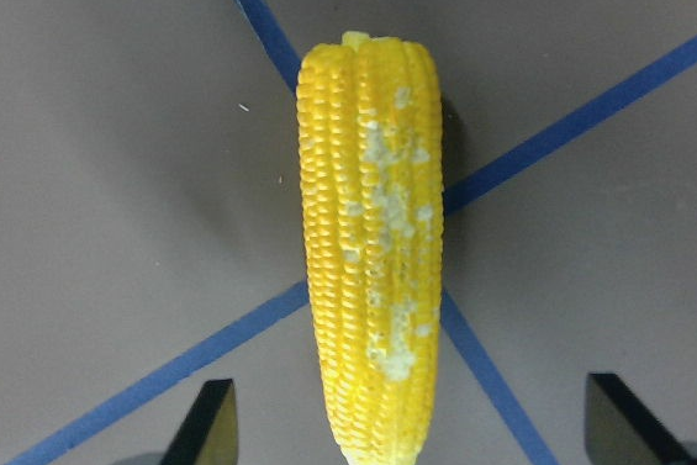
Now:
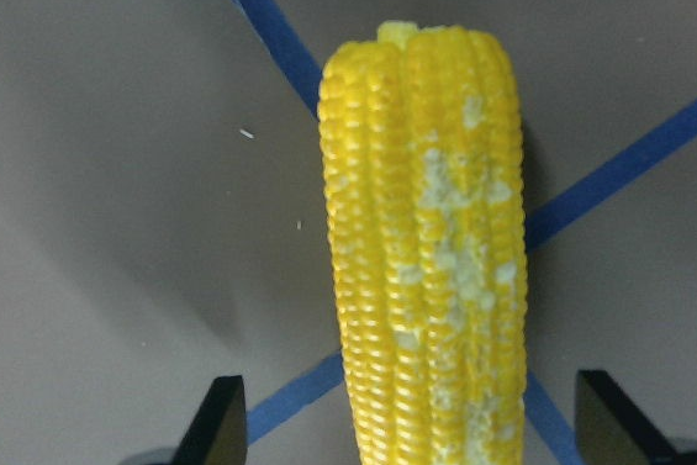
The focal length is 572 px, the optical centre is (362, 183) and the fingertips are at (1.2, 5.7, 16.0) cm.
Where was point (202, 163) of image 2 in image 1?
[209, 127]
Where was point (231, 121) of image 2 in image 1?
[232, 97]
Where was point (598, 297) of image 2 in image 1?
[509, 250]
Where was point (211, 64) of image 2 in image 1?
[219, 54]
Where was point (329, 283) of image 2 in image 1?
[300, 222]
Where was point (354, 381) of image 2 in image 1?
[314, 290]
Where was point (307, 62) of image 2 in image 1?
[291, 56]
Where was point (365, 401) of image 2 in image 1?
[321, 303]
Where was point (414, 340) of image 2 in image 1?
[356, 256]
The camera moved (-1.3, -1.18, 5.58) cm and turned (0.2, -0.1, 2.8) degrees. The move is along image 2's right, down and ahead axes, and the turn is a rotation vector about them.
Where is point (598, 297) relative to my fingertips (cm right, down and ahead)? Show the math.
Match in image 1: (509, 250)
Lens distortion: small
With the camera's turn undone = (509, 250) rotated by (-0.2, 0.1, -2.8) degrees = (513, 245)
Shift in x = 513 − 598 = -85 px
Pixels from centre = 513 − 362 = 151 px
Depth = (focal length × move right − pixels from centre × move ahead) / shift = (572 × (-1.3) − 151 × 5.58) / (-85) = (-743.6 − 842.58) / (-85) = -1586.18 / (-85) = 18.7 cm
Right of the camera = (x − centre x) × depth / focal length = (598 − 362) × 18.7 / 572 = 7.7 cm
Down from the camera = (y − centre y) × depth / focal length = (297 − 183) × 18.7 / 572 = 3.7 cm
Offset = (right, down, depth) − fingertips = (7.7, 3.7, 18.7) − (1.2, 5.7, 16.0) = (6.5, -2.0, 2.7) cm
Would the fingertips close on that exact spot? no
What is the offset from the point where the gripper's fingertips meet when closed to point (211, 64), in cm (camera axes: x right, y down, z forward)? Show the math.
Match in image 1: (219, 54)
Lens distortion: small
With the camera's turn undone = (219, 54) rotated by (-0.2, 0.1, -2.8) degrees = (214, 63)
Shift in x = 214 − 211 = 3 px, too small to triangulate
Estimated depth ≈ 17.2 cm
Right of the camera = (x − centre x) × depth / focal length = (211 − 362) × 17.2 / 572 = -4.5 cm
Down from the camera = (y − centre y) × depth / focal length = (64 − 183) × 17.2 / 572 = -3.6 cm
Offset = (right, down, depth) − fingertips = (-4.5, -3.6, 17.2) − (1.2, 5.7, 16.0) = (-5.7, -9.3, 1.2) cm
Would the fingertips close on that exact spot? no
